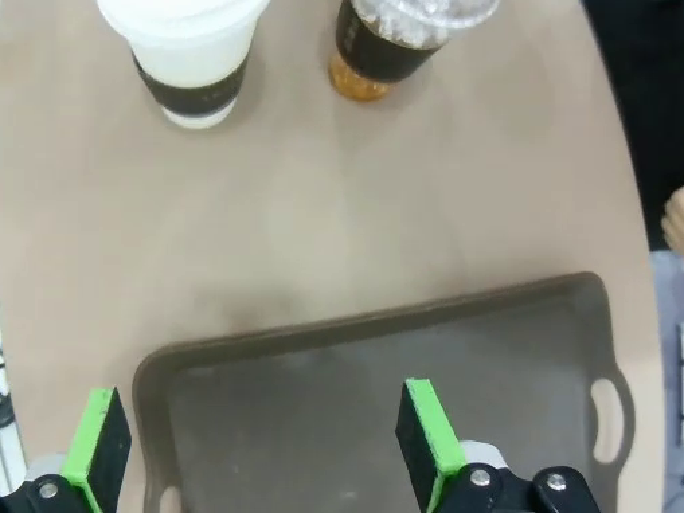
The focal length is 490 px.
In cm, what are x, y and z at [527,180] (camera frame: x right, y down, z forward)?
(16.5, -6.6, 40.8)

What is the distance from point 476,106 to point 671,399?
1.867 metres

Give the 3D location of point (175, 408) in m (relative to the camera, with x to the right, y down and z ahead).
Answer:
(-0.117, 0.109, 0.321)

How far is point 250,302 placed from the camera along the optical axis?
345 mm

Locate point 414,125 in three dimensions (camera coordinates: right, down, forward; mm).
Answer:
(60, -107, 387)

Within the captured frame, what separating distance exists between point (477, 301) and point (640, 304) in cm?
20.8

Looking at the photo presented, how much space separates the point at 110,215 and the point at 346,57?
204 mm

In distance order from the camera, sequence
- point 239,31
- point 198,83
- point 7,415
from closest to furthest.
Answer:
point 239,31
point 198,83
point 7,415

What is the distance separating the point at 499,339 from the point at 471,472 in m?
0.313

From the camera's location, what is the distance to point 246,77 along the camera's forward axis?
1.176 ft

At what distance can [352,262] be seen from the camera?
365mm

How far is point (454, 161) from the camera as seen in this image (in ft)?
1.287

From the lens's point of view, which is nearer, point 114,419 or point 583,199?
point 114,419

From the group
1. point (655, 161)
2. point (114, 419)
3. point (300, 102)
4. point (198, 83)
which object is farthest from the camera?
point (655, 161)

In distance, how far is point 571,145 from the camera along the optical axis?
425mm

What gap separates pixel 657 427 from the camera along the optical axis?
424 mm

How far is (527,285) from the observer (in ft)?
1.235

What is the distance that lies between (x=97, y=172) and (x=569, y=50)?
1.507ft

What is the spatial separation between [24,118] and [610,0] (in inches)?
24.73

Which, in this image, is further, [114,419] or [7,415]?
[7,415]

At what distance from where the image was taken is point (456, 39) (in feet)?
1.330

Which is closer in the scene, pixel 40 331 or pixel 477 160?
pixel 40 331

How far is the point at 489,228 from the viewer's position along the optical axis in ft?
1.292
